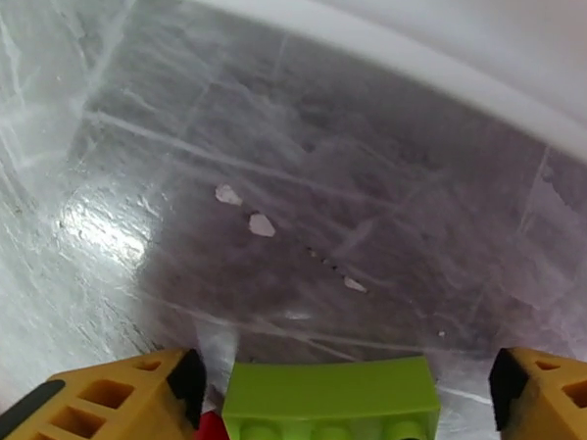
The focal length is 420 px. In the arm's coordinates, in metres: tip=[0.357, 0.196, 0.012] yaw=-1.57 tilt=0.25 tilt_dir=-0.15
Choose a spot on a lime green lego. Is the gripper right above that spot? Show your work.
Lime green lego: at (364, 414)
Spot straight below the gripper: (353, 372)
Error right in the picture ≈ 0.002 m
Error up in the picture ≈ 0.001 m
Picture right, in the arm's axes = (cos(yaw), sin(yaw)) = (cos(-1.57), sin(-1.57)) = (0.001, -1.000)
Picture up, in the arm's axes = (-sin(yaw), cos(yaw)) = (1.000, 0.001)
Move = error right × picture right + error up × picture up = 0.002 × (0.001, -1.000) + 0.001 × (1.000, 0.001) = (0.001, -0.002) m
New position = tip + move = (0.357, 0.196) + (0.001, -0.002) = (0.358, 0.194) m
Distance to move = √(0.001² + (-0.002)²) = 0.002 m
Lined up (within 0.02 m)? 0.002 < 0.02, so yes
